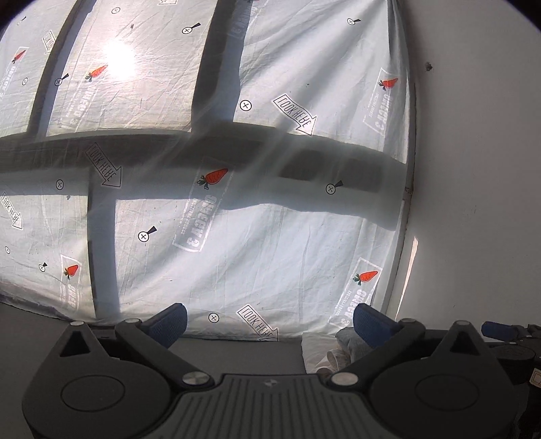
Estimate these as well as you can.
Input: How far is the spot at pixel 58,293 beyond the spot at pixel 372,374 as seen from the camera?
Output: About 0.496 m.
Input: How far is the spot at pixel 135,293 beyond the spot at pixel 144,121 as seen from the camera?
Output: About 0.089 m.
Input: Compute the depth of the spot at pixel 365,120 in camera coordinates.
Output: About 0.582 m.
Input: Determine whether the spot at pixel 238,340 is located at a distance greater than 0.3 m from the camera. Return a boolean.
Output: True
Input: So how far away from us is the spot at pixel 106,287 in this picture?
Output: About 0.562 m.
